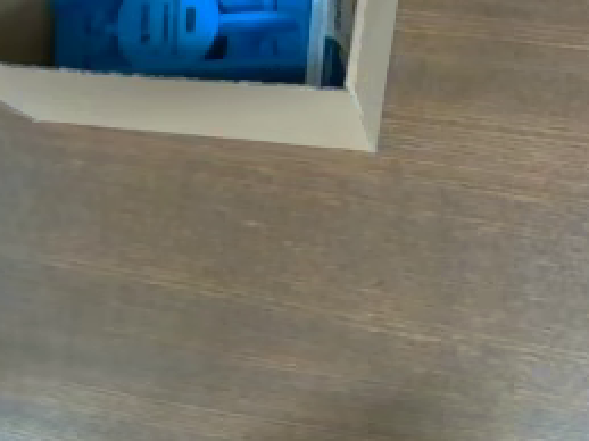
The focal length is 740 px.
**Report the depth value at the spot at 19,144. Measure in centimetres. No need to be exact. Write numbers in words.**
Forty-two centimetres.

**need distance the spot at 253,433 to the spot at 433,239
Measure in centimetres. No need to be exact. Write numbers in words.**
Thirteen centimetres.

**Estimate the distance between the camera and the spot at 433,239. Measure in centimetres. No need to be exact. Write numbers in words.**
Thirty-seven centimetres.

